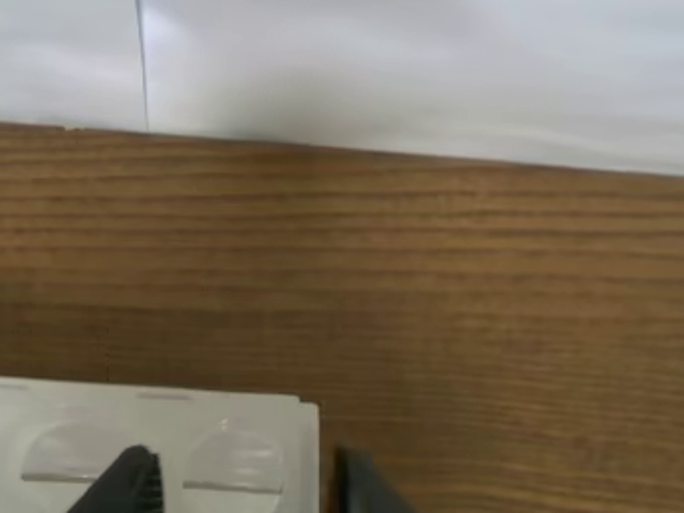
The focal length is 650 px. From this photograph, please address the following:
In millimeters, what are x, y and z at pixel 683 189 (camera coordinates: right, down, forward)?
(145, -29, 305)

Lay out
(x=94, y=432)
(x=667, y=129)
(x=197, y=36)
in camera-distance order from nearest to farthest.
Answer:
(x=94, y=432) < (x=197, y=36) < (x=667, y=129)

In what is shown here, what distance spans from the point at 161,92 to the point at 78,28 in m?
0.04

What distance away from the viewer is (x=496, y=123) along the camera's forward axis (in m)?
0.27

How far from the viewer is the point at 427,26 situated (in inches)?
9.13

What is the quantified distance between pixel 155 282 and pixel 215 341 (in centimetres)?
3.2

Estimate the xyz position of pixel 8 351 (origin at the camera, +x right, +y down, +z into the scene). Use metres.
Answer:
(-0.114, 0.032, 0.207)

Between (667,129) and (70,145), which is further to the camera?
(667,129)

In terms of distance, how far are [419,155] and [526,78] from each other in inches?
2.07

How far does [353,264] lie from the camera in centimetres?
25.3

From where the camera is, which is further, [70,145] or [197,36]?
[70,145]

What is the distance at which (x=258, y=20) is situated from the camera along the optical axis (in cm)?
22.4

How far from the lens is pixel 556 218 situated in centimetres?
28.3

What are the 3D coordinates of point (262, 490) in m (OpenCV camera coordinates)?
(-0.014, 0.043, 0.115)

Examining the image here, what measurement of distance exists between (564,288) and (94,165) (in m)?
0.19

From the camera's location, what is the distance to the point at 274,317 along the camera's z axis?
0.768ft

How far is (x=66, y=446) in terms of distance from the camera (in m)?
0.11

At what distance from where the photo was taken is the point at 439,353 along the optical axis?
24.1 cm

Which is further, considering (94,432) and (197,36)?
(197,36)

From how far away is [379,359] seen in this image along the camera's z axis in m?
0.23

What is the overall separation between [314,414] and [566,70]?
0.601 feet

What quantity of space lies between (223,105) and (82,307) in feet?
0.32

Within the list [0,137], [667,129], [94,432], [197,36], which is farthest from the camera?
[667,129]
